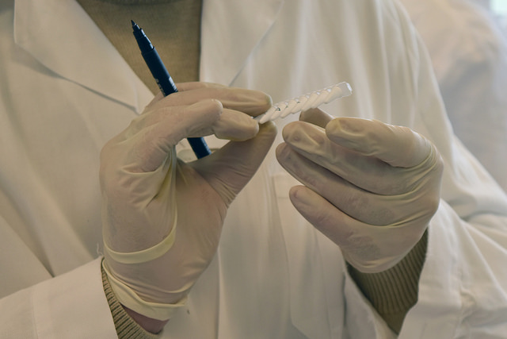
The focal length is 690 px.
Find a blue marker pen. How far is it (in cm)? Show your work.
Pixel: (165, 82)
Opposite edges: (131, 21), (203, 156)
Size in the image = √((203 − 131)² + (156 − 21)²) = 153 px
True size ≈ 12.8 cm
Distance = focal length × true size ÷ size in the image = 690 × 12.8 ÷ 153 = 57.7 cm
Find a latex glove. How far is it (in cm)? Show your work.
Pixel: (176, 190)
Opposite edges: (123, 303), (222, 86)
Size in the image = √((222 − 123)² + (303 − 86)²) = 239 px
True size ≈ 20.0 cm
Distance = focal length × true size ÷ size in the image = 690 × 20.0 ÷ 239 = 57.7 cm
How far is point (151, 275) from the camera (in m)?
0.58
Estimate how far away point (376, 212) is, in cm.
59.1
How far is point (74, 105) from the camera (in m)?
0.64
